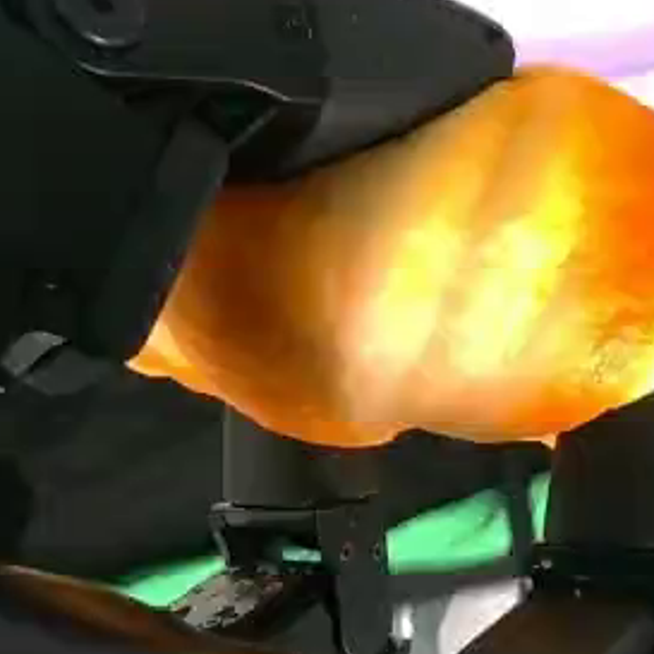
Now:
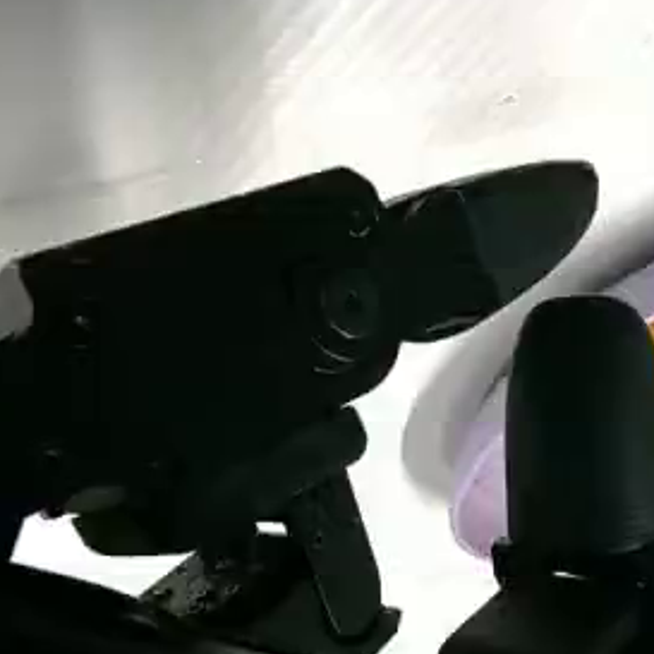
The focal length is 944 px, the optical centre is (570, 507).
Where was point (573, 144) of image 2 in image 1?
out of view
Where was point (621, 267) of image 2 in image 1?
out of view
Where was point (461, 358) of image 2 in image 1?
out of view
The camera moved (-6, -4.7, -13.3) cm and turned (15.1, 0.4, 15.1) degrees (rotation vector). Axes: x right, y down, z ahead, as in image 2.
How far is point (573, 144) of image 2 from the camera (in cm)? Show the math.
Same point in image 1: out of view, so can't triangulate
Estimated depth ≈ 22.0 cm
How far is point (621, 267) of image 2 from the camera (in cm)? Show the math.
Same point in image 1: out of view, so can't triangulate
Estimated depth ≈ 27.7 cm
